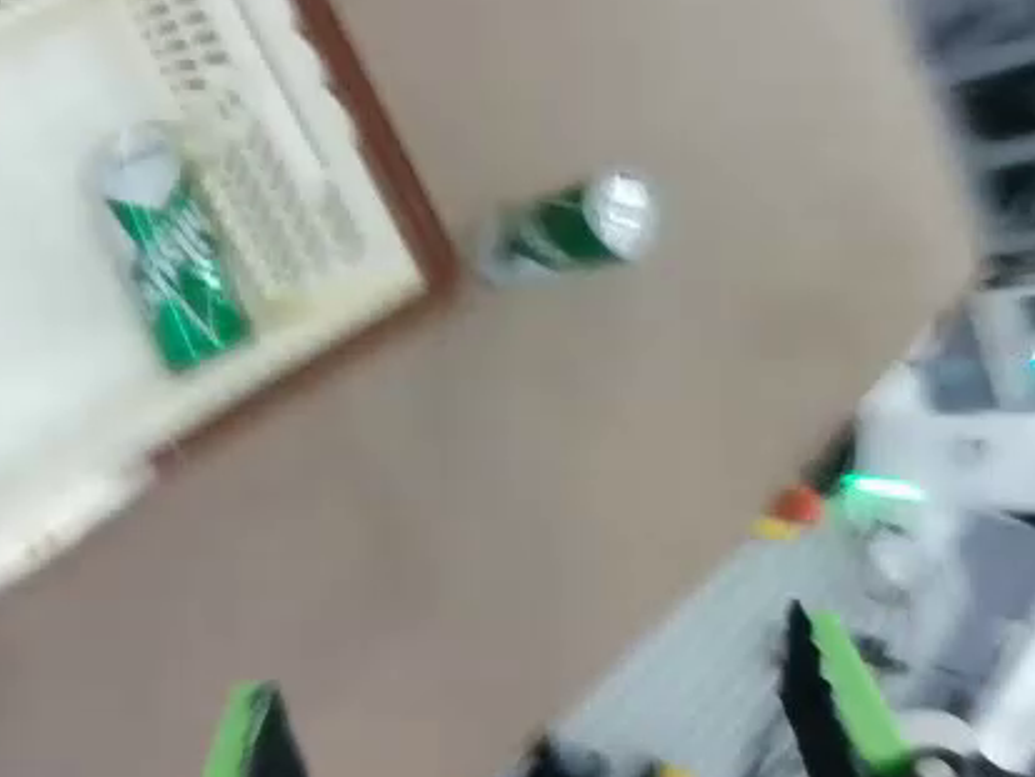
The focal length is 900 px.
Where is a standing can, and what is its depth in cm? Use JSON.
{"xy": [571, 228], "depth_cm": 51.6}
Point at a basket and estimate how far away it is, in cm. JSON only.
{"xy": [333, 71], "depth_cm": 33.3}
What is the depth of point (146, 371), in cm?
47.9
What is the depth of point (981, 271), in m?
1.007
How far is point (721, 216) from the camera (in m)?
0.737
